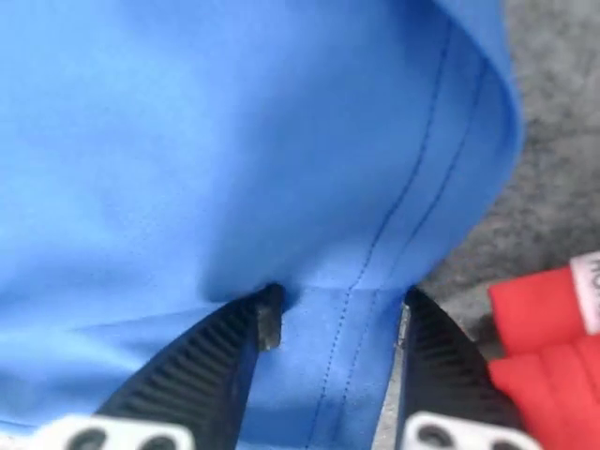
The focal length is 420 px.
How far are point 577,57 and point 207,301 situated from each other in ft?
0.341

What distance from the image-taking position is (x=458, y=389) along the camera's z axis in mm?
83

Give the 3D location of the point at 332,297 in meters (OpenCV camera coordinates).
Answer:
(0.007, 0.020, 0.118)

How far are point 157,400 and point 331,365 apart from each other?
0.206 feet

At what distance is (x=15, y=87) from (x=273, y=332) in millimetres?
83

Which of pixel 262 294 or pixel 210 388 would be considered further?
pixel 262 294

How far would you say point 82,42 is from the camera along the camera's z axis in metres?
0.081

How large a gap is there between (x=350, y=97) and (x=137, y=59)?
1.67 inches

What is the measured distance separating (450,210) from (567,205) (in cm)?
2.6

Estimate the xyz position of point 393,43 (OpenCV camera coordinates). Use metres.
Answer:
(0.015, -0.032, 0.075)

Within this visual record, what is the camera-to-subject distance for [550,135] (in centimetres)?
8.5

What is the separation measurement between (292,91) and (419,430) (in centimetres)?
6.6

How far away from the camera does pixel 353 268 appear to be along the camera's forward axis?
0.110 meters

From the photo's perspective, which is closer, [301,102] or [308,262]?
[301,102]

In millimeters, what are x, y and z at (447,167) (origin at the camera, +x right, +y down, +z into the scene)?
(29, -12, 89)

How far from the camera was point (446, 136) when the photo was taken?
3.35 inches

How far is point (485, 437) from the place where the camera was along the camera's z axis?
70mm

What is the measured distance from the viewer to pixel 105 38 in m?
0.081

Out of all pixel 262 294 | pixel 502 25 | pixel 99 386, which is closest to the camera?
pixel 502 25

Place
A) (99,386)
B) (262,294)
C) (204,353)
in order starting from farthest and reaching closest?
(99,386) → (262,294) → (204,353)

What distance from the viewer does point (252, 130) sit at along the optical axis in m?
0.090

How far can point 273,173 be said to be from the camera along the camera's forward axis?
0.097 metres

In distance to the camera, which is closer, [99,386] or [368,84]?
[368,84]
